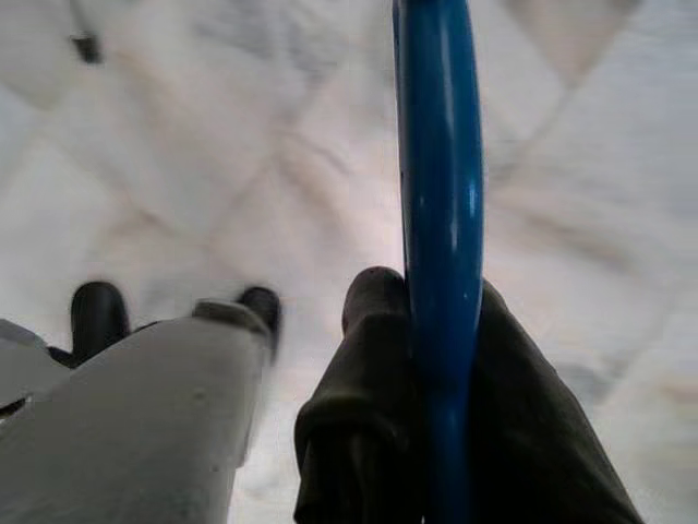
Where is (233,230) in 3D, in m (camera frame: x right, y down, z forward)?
(-0.147, -0.029, 0.552)

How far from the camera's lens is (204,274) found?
551 millimetres

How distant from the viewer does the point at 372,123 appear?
559mm

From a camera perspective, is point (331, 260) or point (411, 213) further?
point (331, 260)

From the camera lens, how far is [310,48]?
0.55 meters

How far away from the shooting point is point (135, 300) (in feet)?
1.79

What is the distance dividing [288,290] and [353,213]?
12.9 centimetres

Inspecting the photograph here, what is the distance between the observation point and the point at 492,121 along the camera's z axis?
567mm

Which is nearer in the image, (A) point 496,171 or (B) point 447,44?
(B) point 447,44

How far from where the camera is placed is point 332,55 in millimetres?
553

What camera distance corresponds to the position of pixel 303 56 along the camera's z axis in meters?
0.55

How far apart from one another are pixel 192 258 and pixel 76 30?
1.012 ft

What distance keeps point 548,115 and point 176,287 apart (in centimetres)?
53.2

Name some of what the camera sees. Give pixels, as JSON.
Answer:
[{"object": "blue hanger", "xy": [436, 164]}]

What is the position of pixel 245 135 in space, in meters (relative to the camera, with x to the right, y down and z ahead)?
(-0.131, -0.149, 0.551)

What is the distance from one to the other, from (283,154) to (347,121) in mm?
92

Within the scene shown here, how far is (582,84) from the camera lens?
0.59 meters

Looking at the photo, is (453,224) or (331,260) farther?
(331,260)
